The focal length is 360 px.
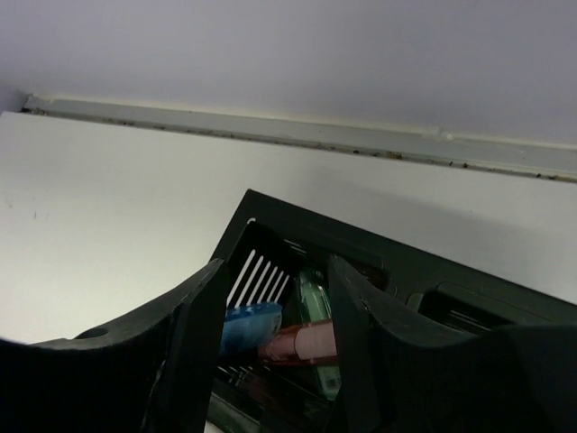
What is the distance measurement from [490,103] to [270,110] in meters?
0.215

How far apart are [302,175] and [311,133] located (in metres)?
0.055

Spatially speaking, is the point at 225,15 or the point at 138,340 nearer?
the point at 138,340

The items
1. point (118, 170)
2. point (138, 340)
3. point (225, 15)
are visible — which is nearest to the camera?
point (138, 340)

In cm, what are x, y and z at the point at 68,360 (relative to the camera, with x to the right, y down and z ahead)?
(-2.7, 1.7, 4.4)

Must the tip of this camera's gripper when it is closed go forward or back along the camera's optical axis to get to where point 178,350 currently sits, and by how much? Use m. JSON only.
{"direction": "back", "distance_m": 0.066}

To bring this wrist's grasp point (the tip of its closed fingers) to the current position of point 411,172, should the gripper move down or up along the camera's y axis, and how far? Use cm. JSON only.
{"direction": "up", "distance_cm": 6.0}

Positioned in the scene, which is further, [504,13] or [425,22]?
[425,22]

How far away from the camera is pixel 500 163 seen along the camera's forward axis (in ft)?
0.989

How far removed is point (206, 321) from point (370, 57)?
252mm

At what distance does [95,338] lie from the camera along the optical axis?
0.069 meters

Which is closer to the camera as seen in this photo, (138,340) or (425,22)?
(138,340)

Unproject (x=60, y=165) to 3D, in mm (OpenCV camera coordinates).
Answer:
(-292, -68, 450)

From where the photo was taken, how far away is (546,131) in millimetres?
290

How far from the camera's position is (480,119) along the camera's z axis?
0.995 feet

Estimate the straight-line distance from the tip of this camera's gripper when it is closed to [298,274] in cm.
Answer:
9.7

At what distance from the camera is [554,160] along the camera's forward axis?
290mm

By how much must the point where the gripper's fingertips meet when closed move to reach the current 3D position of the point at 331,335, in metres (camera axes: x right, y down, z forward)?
(0.029, 0.047, 0.055)

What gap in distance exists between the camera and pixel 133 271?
1.163 ft

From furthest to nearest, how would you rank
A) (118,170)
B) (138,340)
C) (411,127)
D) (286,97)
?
1. (118,170)
2. (286,97)
3. (411,127)
4. (138,340)

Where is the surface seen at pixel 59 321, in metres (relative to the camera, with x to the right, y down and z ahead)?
(-0.233, 0.104, 0.357)

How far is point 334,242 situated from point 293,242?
0.025 meters

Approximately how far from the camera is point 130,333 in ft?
0.242

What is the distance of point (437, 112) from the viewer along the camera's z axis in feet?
1.025

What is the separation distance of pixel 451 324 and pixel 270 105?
0.978ft

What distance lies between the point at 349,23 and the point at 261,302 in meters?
0.208

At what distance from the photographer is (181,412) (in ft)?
0.280
